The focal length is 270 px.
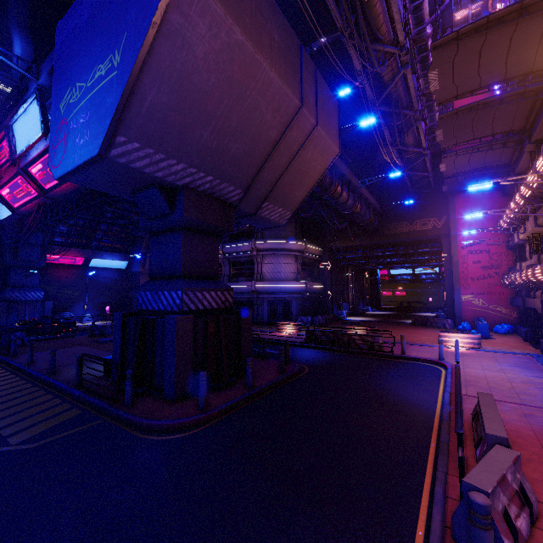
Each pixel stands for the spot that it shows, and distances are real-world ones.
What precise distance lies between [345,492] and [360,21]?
12141mm

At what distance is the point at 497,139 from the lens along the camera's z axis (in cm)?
1582

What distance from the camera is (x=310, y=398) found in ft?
30.8

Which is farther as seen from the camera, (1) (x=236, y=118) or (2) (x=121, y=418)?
(1) (x=236, y=118)

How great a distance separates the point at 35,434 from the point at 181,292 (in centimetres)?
529

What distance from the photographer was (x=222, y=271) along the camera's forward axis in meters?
33.3

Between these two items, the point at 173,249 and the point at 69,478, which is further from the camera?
the point at 173,249

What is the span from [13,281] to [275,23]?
31258mm

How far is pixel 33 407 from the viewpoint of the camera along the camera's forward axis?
8766 mm

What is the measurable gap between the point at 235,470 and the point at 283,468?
1.00 metres

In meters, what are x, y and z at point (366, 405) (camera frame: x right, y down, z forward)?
(3.07, 4.32, 8.72)

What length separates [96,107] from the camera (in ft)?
25.7

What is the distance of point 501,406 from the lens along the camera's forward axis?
8133mm

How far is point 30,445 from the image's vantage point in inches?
259

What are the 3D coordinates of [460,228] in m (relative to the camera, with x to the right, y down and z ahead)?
(17.47, -3.97, 25.12)

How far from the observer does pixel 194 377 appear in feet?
31.2

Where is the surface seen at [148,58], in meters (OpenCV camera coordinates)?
(-3.13, -5.40, 6.88)

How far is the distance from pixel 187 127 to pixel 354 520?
1040 centimetres

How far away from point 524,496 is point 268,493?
13.2ft

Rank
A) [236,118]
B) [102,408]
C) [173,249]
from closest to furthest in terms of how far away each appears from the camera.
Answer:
[102,408] < [236,118] < [173,249]

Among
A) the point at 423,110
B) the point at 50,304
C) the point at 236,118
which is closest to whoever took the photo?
the point at 236,118

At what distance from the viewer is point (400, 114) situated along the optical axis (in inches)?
612

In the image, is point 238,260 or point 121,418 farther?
point 238,260
